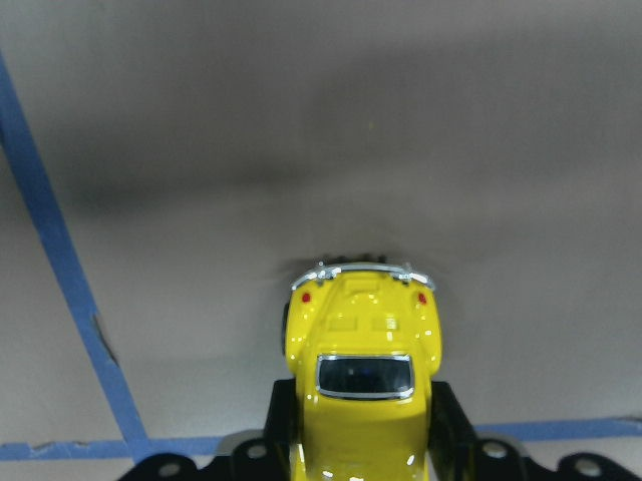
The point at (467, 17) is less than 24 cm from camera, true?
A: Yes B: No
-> A
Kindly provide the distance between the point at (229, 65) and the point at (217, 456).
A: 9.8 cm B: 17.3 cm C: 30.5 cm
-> A
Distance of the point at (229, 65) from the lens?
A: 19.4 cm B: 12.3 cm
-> B
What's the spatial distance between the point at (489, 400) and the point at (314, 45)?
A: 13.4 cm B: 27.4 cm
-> A
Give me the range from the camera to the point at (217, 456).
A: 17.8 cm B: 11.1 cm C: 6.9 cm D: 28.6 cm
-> B
